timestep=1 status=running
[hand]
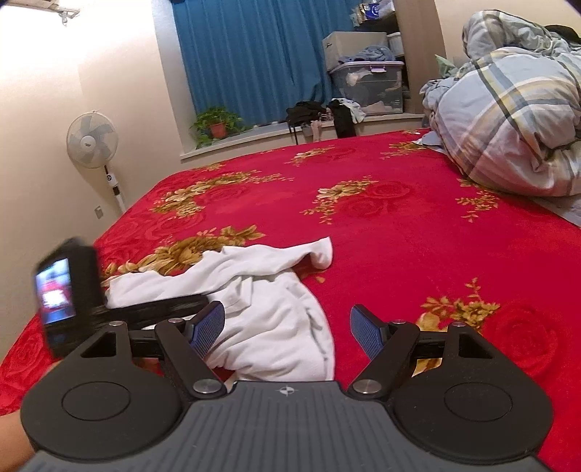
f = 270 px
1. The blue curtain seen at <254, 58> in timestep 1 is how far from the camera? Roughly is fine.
I'd estimate 216 cm.
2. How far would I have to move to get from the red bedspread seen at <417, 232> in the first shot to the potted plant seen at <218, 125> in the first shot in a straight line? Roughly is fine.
Roughly 213 cm in a straight line.
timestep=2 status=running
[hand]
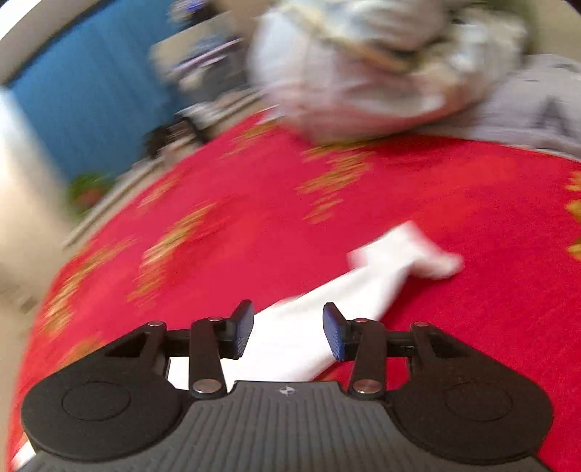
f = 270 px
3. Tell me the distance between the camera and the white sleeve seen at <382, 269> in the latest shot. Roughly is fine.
It's about 27 cm away.
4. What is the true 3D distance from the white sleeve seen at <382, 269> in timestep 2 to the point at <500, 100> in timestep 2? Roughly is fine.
Close to 40 cm.
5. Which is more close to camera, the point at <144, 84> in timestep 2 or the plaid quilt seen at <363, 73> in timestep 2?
That would be the plaid quilt seen at <363, 73> in timestep 2.
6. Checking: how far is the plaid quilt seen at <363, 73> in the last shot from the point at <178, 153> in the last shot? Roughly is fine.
My estimate is 162 cm.
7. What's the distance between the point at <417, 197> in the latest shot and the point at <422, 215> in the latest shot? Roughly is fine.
Straight line: 4 cm.
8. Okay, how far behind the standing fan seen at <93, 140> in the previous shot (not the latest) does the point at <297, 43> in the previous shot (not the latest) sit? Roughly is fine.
by 60 cm
